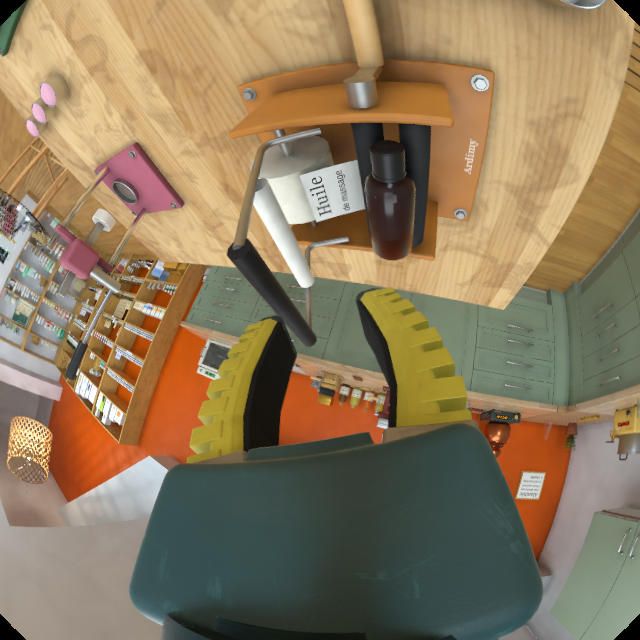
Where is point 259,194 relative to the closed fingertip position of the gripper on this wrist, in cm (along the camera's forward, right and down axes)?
(1.0, -4.1, -8.5)

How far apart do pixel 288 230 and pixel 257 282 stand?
0.07 m

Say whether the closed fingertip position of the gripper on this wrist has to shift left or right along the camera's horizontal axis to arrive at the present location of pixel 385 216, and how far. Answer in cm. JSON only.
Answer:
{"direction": "right", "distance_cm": 4.8}

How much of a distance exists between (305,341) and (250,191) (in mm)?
128

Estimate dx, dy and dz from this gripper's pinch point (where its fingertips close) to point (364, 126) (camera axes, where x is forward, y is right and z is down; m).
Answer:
(0.009, 0.029, -0.143)

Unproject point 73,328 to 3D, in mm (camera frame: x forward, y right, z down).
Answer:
(3286, -4515, 156)

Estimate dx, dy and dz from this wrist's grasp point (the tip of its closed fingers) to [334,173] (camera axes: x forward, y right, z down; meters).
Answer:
(0.058, 0.010, -0.130)

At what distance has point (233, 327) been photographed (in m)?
1.91

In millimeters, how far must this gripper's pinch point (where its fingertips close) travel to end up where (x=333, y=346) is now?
1523

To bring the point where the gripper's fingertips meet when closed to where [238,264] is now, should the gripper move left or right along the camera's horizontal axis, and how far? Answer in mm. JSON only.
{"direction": "left", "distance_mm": 42}

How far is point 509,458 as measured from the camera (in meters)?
1.50

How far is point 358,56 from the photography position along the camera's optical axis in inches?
5.17

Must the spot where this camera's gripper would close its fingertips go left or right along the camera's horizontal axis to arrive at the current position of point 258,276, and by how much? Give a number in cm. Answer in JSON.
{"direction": "left", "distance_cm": 3.5}

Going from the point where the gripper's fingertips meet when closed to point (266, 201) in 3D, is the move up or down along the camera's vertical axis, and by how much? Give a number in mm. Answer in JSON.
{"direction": "up", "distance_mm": 83}

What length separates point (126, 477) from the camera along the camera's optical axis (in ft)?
6.06

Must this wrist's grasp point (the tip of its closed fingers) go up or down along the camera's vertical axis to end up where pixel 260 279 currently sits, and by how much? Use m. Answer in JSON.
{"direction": "up", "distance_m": 0.027}

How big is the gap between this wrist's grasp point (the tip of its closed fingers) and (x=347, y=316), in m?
1.59

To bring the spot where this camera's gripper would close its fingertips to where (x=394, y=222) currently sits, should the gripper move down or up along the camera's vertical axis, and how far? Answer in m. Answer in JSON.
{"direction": "up", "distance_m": 0.082}

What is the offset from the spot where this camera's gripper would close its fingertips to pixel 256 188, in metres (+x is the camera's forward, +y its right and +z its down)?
(0.009, -0.043, -0.089)
